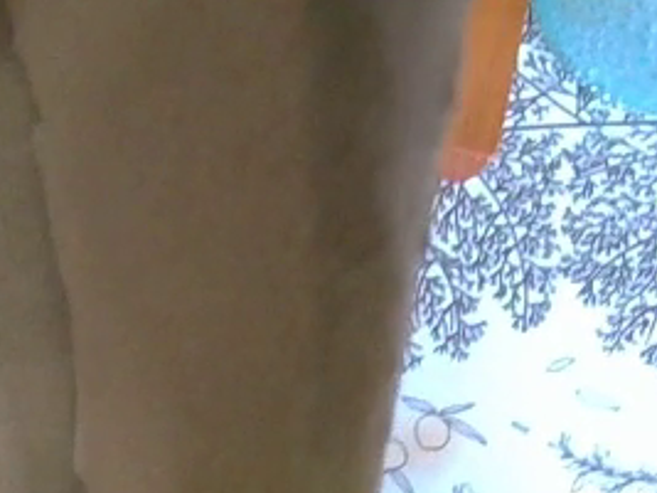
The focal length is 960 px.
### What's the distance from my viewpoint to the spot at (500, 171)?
Approximately 19.1 cm.

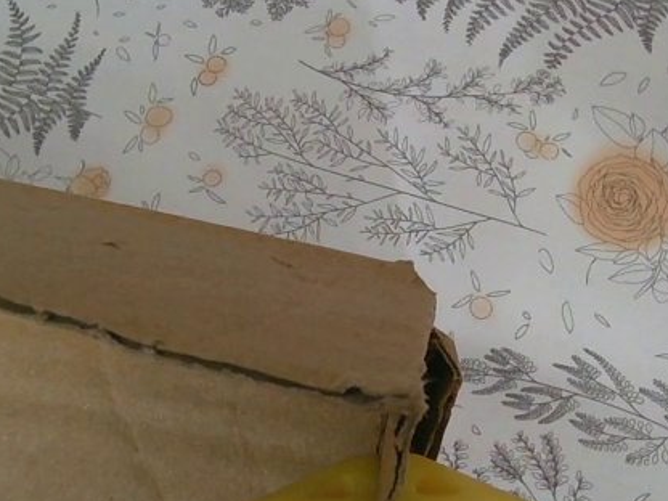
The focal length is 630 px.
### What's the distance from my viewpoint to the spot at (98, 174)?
Approximately 29.7 cm.

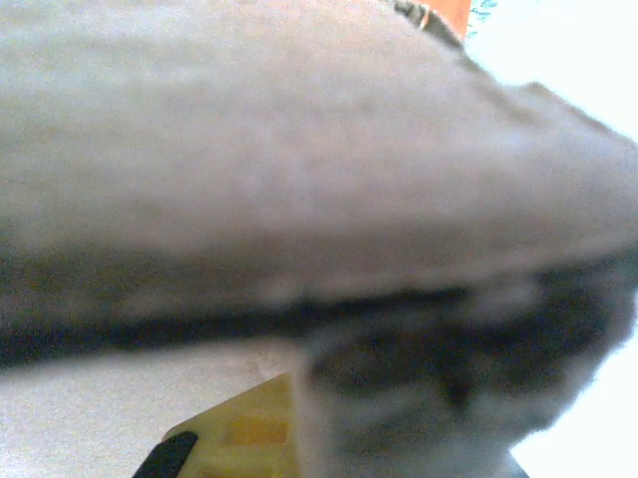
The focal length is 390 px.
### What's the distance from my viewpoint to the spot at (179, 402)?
Approximately 14.3 cm.

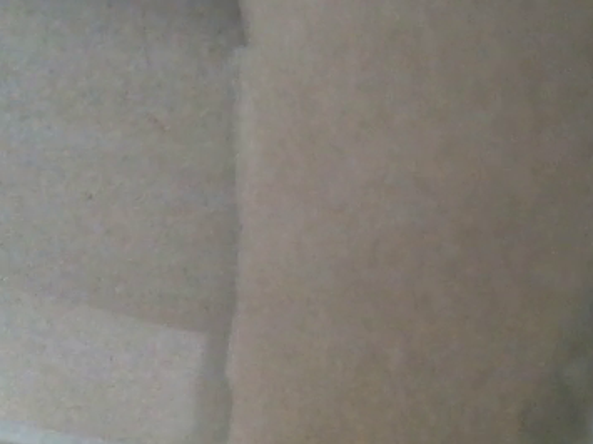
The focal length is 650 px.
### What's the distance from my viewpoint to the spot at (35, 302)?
Approximately 15.5 cm.

